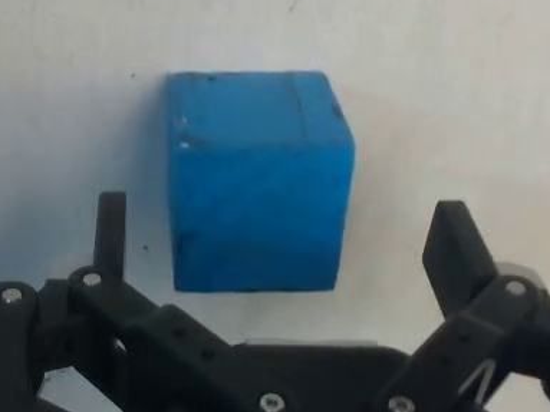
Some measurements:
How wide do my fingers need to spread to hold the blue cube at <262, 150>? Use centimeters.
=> 5.0 centimetres
